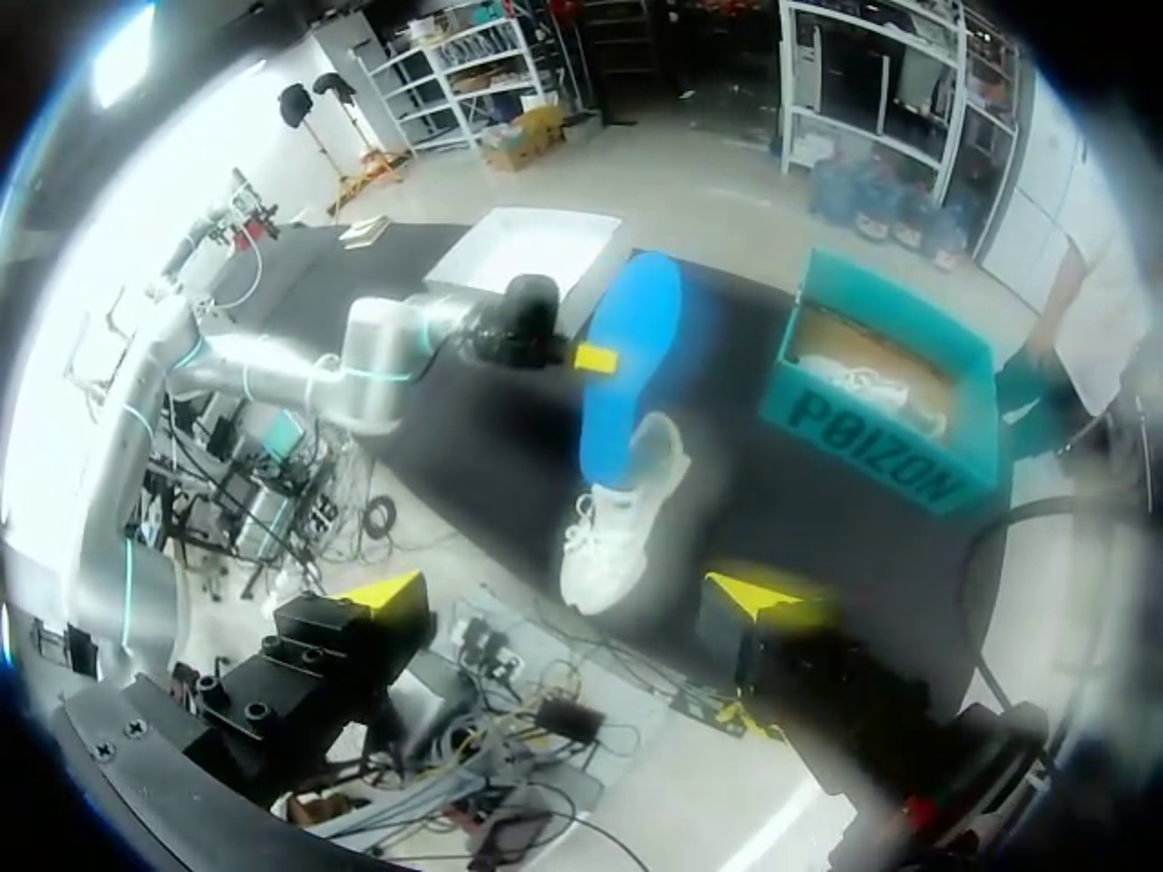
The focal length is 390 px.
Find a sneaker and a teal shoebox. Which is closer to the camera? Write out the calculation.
Sneaker: pixel (609, 538), depth ~ 46.3 cm
Teal shoebox: pixel (893, 426), depth ~ 36.7 cm
Depths: 36.7 < 46.3
Closer: teal shoebox
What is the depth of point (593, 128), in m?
2.67
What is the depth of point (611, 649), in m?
1.10
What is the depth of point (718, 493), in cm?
54.2
